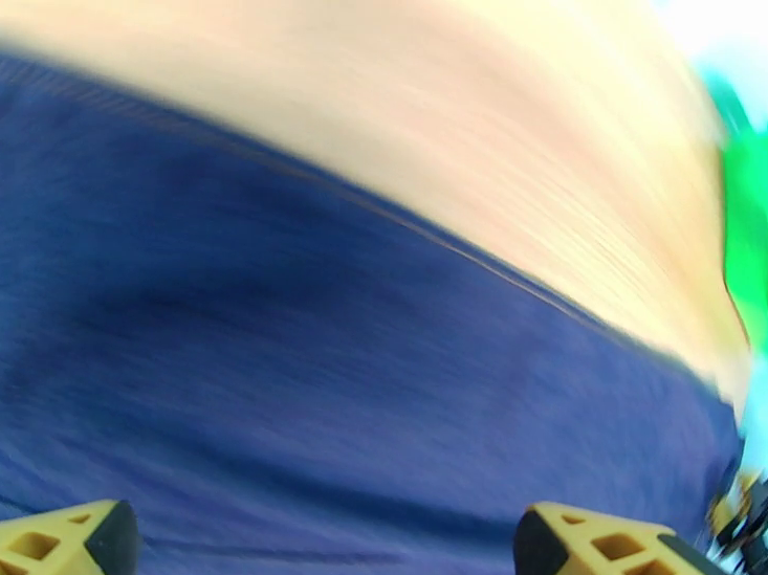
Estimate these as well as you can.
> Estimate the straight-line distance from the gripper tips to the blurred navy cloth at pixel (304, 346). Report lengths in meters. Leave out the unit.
0.074
